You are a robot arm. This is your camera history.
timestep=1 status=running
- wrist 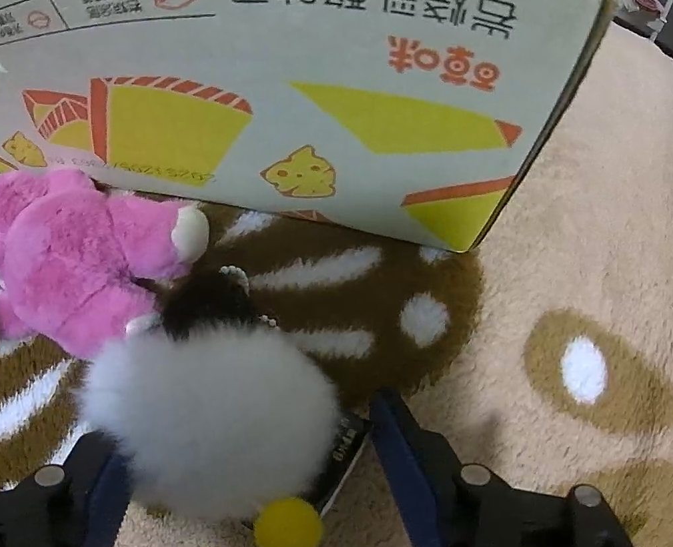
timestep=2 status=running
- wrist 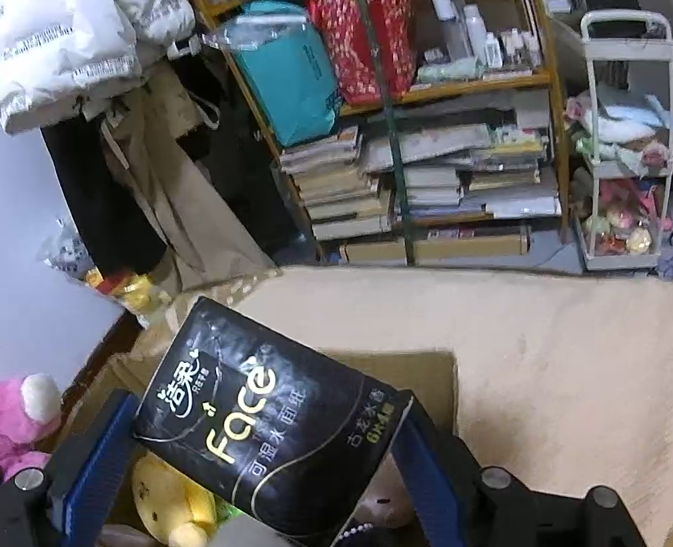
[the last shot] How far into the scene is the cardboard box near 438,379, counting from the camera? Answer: 20.8cm
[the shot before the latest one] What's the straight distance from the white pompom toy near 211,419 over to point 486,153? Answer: 9.0cm
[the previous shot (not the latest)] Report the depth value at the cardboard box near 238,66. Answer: 8.5cm
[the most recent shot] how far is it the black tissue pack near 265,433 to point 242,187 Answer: 106.2cm
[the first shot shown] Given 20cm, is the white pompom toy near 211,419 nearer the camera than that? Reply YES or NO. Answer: YES
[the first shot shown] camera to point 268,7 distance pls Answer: 6.9cm
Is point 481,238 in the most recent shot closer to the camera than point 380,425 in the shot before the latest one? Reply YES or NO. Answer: NO
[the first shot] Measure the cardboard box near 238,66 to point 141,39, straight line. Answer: 2.5cm
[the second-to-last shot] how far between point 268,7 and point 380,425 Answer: 10.6cm
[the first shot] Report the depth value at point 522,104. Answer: 7.9cm
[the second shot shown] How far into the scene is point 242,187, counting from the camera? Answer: 109.1cm
